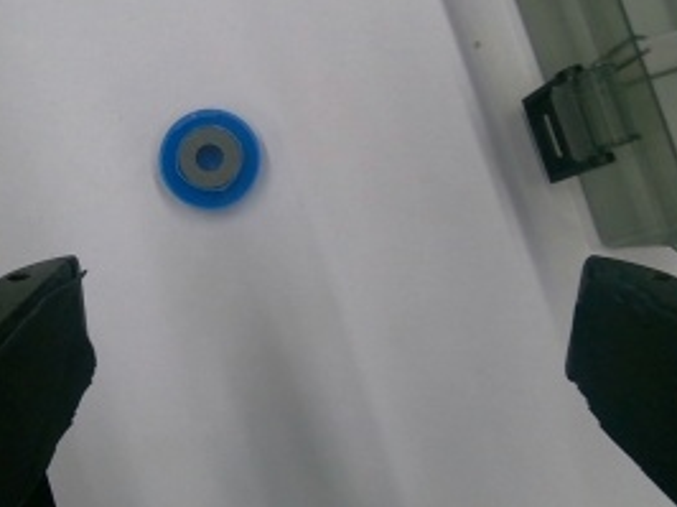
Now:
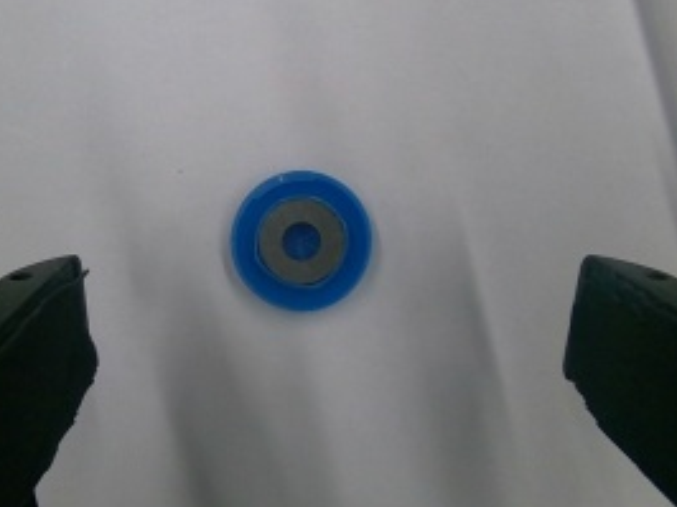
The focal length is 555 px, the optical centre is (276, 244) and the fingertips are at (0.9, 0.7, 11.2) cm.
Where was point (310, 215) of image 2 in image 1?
[214, 139]
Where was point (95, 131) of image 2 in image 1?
[55, 91]
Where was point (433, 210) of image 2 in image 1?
[305, 131]
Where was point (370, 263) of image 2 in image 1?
[261, 168]
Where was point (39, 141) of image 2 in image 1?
[13, 101]
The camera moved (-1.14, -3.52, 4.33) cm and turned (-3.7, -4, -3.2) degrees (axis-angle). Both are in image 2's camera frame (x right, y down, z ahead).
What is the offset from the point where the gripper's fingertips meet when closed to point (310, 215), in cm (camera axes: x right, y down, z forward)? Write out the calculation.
Match in image 1: (214, 139)
Lens distortion: small
Without the rotation = (214, 139) rotated by (3.7, 4, 3.2) degrees = (259, 100)
Disparity in y = 100 - 215 = -115 px
Pixels from centre = 100 - 244 = -144 px
Depth = (focal length * move down - pixels from centre * move ahead) / disparity = (555 * (-3.52) - (-144) * 4.33) / (-115) = (-1953.6 - (-623.52)) / (-115) = -1330.08 / (-115) = 11.6 cm
Right of the camera = (x - centre x) * depth / focal length = (310 - 276) * 11.6 / 555 = 0.7 cm
Down from the camera = (y - centre y) * depth / focal length = (215 - 244) * 11.6 / 555 = -0.6 cm
Offset = (right, down, depth) - fingertips = (0.7, -0.6, 11.6) - (0.9, 0.7, 11.2) = (-0.2, -1.3, 0.4) cm
Would closing now pinch that exact spot? maybe
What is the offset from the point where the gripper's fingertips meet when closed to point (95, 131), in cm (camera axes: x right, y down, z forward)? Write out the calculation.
Match in image 1: (55, 91)
Lens distortion: small
Without the rotation = (55, 91) rotated by (3.7, 4, 3.2) degrees = (104, 45)
Disparity in y = 45 - 131 = -86 px
Pixels from centre = 45 - 244 = -199 px
Depth = (focal length * move down - pixels from centre * move ahead) / disparity = (555 * (-3.52) - (-199) * 4.33) / (-86) = (-1953.6 - (-861.67)) / (-86) = -1091.93 / (-86) = 12.7 cm
Right of the camera = (x - centre x) * depth / focal length = (95 - 276) * 12.7 / 555 = -4.1 cm
Down from the camera = (y - centre y) * depth / focal length = (131 - 244) * 12.7 / 555 = -2.6 cm
Offset = (right, down, depth) - fingertips = (-4.1, -2.6, 12.7) - (0.9, 0.7, 11.2) = (-5.0, -3.3, 1.5) cm
Would closing now pinch that exact spot? no
